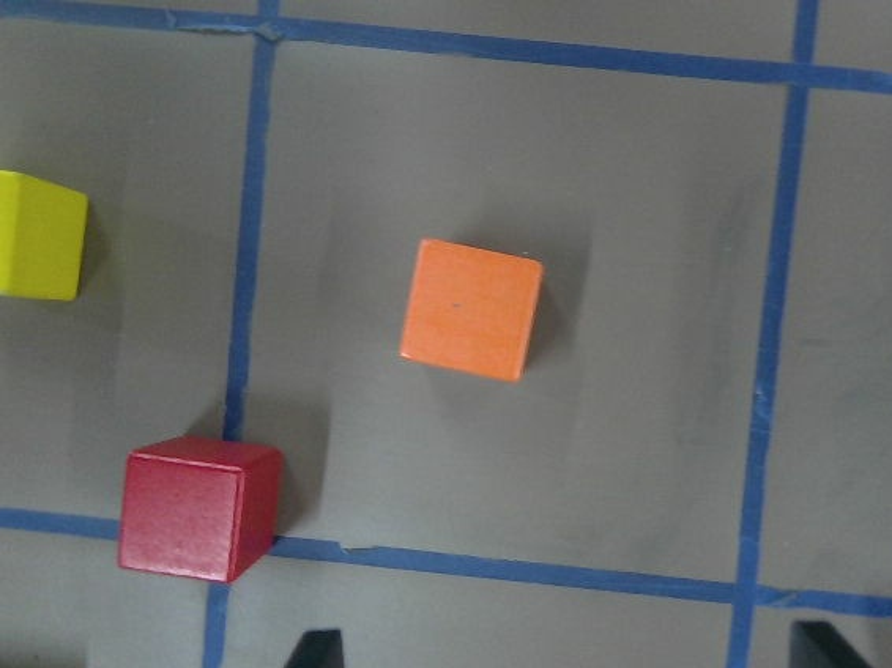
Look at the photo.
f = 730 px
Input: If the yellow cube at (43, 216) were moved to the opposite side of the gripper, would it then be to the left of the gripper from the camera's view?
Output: no
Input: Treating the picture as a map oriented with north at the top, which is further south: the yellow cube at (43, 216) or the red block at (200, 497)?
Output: the red block
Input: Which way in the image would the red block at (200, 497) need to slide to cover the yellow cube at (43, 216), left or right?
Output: left
